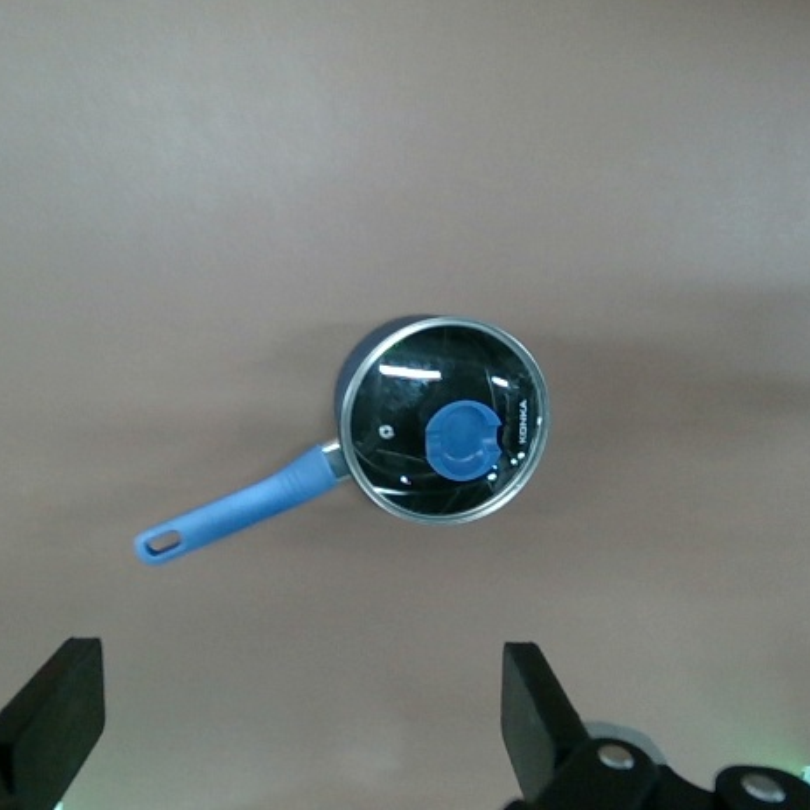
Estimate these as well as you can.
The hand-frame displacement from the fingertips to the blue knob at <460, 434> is 9.3 centimeters to the right, 0.5 centimeters up and 34.0 centimeters forward.
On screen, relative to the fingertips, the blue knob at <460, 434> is higher.
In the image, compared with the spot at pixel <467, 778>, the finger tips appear higher.
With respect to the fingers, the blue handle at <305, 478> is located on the left.
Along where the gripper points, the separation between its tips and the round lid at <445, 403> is 37.4 centimeters.
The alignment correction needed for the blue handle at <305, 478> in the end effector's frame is 2.4 centimeters to the left and 3.4 centimeters down.
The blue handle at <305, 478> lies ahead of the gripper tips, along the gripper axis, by 37.2 centimeters.
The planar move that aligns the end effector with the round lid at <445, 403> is 8.6 centimeters to the right and 2.5 centimeters up.
